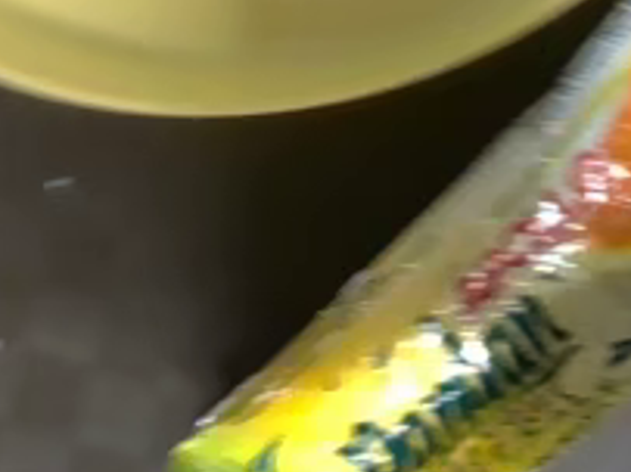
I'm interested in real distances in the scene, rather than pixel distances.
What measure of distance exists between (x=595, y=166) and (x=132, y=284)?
0.080m

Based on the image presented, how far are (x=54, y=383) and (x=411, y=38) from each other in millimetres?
85

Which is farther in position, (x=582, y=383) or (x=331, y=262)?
(x=331, y=262)

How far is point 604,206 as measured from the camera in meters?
0.145

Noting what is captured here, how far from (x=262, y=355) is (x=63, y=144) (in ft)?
0.159

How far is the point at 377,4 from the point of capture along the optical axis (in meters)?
0.160

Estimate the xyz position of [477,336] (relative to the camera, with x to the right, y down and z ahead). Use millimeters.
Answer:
(24, 15, 148)

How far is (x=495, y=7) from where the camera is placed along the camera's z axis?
0.487ft

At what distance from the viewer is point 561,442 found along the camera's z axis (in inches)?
5.92

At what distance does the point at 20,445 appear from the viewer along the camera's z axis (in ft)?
0.609

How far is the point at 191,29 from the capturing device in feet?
0.554

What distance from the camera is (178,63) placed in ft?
0.543

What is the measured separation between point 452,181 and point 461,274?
0.064ft

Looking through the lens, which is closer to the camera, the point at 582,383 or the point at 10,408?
the point at 582,383

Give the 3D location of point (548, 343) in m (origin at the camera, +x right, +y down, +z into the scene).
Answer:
(0.034, 0.016, 0.146)

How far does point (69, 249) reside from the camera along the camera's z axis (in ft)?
0.598

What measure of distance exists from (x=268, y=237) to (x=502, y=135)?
0.138 feet

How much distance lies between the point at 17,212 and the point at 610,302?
0.331 feet

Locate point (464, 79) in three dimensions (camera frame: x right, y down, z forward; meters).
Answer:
(0.024, -0.025, 0.163)

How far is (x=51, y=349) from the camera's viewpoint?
0.603 feet
